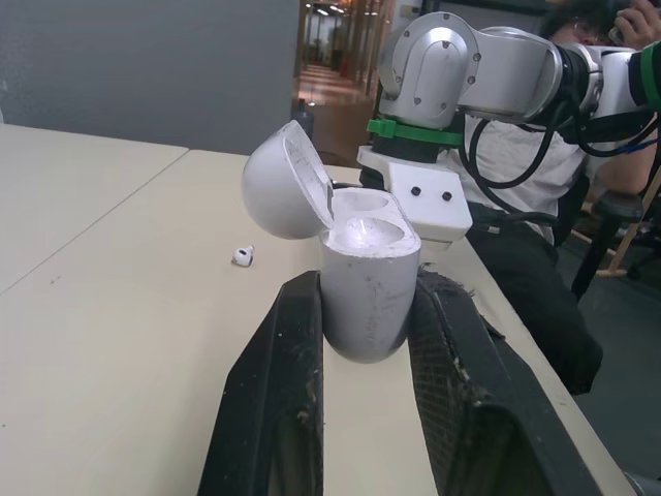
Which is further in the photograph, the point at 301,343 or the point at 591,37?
the point at 591,37

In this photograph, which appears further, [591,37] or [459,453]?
[591,37]

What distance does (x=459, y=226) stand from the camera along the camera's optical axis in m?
0.240

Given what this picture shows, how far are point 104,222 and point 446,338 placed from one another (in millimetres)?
376

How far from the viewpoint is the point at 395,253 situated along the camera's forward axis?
0.248 feet

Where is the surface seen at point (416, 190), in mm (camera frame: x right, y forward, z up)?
(51, 248, 37)

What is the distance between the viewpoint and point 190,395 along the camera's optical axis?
8.23 inches

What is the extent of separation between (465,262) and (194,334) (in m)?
0.270

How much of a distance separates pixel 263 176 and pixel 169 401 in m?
0.169

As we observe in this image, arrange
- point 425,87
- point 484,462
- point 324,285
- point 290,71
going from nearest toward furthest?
point 484,462 → point 324,285 → point 425,87 → point 290,71

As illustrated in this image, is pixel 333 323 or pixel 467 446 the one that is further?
pixel 333 323

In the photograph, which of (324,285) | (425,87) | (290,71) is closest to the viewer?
(324,285)

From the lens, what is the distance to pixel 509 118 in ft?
0.955

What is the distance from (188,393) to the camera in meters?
0.210

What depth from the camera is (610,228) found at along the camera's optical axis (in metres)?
0.914

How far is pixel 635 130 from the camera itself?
0.300 meters

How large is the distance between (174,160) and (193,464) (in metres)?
0.449

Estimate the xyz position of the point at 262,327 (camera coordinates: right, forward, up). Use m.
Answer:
(-0.012, 0.072, -0.013)

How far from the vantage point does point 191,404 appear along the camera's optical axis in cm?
20.4

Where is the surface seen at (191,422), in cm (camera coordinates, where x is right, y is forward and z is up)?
(-6.8, 19.6, -8.2)

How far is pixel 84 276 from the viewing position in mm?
291

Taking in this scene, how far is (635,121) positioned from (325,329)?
1.074 ft

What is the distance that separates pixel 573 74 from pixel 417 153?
131 mm
